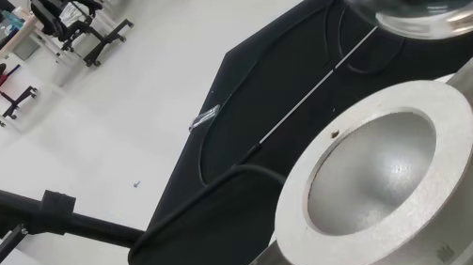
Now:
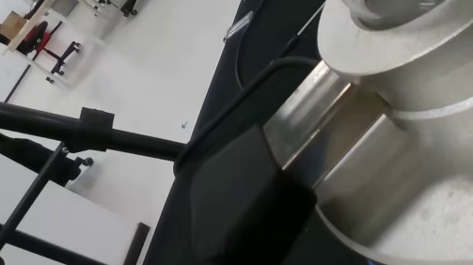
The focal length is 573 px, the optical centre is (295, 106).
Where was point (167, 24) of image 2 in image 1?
[130, 79]
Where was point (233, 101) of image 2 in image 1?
[194, 198]
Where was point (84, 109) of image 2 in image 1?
[47, 192]
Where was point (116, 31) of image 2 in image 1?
[76, 80]
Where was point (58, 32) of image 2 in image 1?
[15, 75]
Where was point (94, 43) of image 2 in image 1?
[51, 90]
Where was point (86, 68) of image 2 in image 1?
[40, 114]
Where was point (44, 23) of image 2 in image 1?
[2, 66]
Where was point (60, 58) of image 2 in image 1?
[14, 102]
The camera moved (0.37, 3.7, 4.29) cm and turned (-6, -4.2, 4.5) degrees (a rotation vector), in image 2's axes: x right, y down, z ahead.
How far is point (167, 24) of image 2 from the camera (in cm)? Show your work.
In image 1: (130, 79)
Lens distortion: small
With the camera's turn undone = (130, 79) rotated by (6, 4.2, -4.5) degrees = (169, 31)
Disparity in y = 31 - 24 = 7 px, too small to triangulate
Estimated depth ~ 416.3 cm
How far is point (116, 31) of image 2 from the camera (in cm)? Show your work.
In image 1: (76, 80)
Lens distortion: small
With the camera's turn undone = (76, 80) rotated by (6, 4.2, -4.5) degrees = (118, 36)
Disparity in y = 36 - 31 = 5 px, too small to triangulate
Estimated depth ~ 546.8 cm
